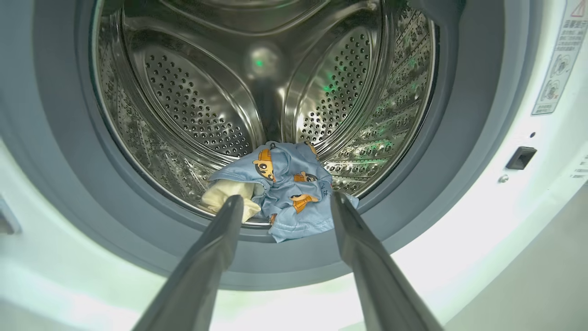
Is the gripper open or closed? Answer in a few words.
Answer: It is open.
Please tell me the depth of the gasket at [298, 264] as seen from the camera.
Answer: 228 millimetres
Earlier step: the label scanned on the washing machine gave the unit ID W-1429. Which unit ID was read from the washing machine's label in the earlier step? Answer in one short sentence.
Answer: The unit ID was W-1429.
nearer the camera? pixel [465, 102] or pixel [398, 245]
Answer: pixel [465, 102]
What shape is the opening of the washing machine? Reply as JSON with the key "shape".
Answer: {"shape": "round"}
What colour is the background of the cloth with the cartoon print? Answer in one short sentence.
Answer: The printed cloth has a blue-grey background.
